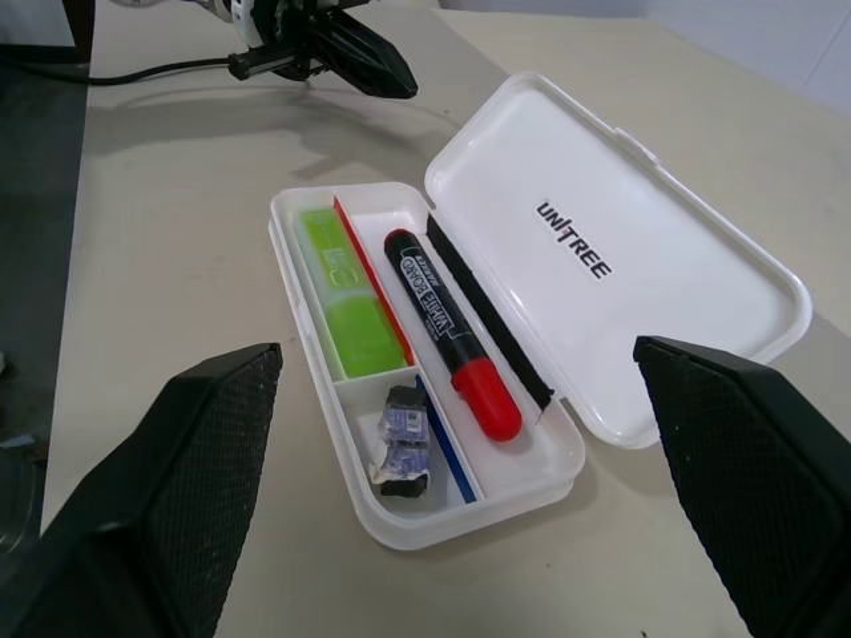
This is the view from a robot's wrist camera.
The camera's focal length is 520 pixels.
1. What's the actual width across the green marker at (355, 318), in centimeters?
2.7 cm
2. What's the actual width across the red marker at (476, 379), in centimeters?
1.8 cm
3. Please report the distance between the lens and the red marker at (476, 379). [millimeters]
227 mm
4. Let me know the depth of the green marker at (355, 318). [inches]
9.6 in
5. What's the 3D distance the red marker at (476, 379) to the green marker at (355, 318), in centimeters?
6.3 cm
